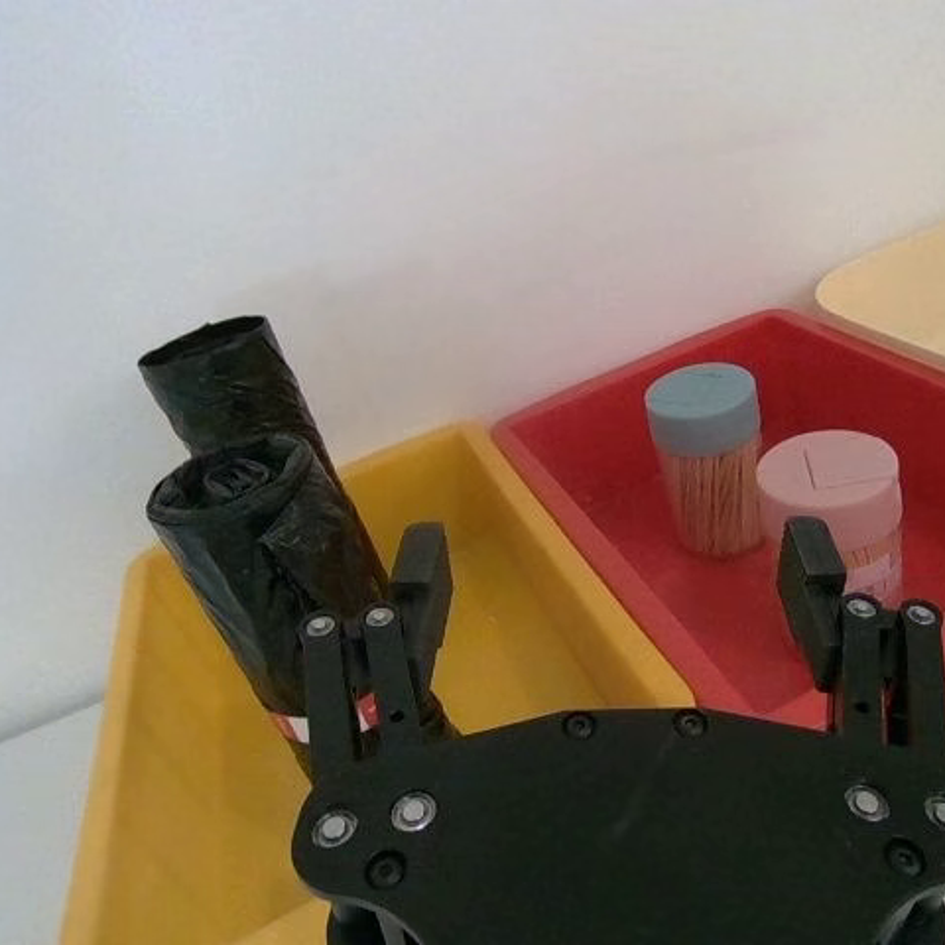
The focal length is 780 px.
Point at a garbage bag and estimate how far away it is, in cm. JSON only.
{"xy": [258, 560], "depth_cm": 18.0}
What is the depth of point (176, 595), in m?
0.370
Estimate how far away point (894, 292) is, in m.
0.474
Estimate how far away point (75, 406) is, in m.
0.331
